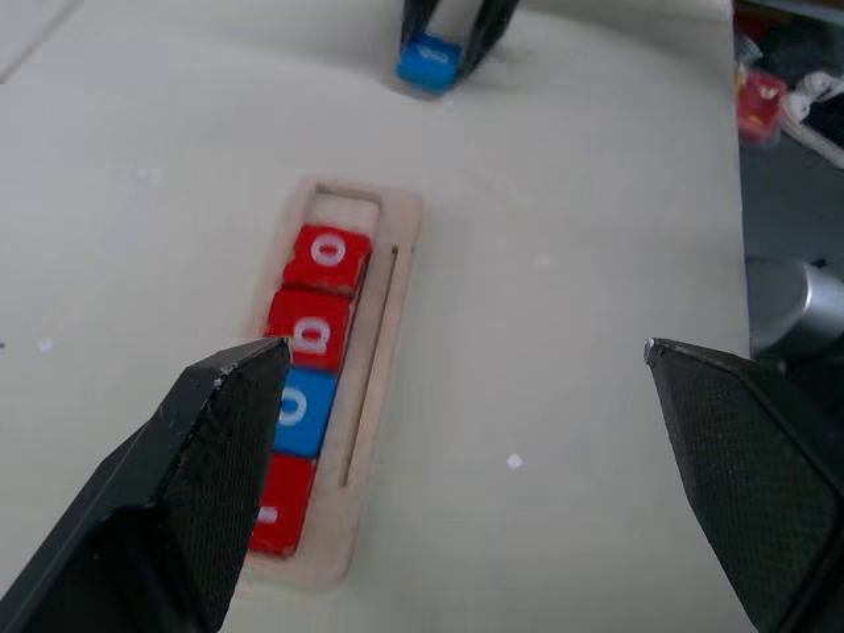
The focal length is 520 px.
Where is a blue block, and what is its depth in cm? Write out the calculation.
Position in the image: (309, 389)
Opposite edges: (296, 454), (313, 371)
Span in pixels = √((313 − 296)² + (454 − 371)²) = 85 px
Real span ≈ 3.1 cm
Distance = focal length × real span ÷ span in pixels = 520 × 3.1 ÷ 85 = 19.0 cm
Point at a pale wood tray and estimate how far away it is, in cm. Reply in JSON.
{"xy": [385, 214], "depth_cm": 24.0}
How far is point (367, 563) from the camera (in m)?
0.176
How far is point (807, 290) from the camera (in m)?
0.351
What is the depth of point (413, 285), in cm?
22.7
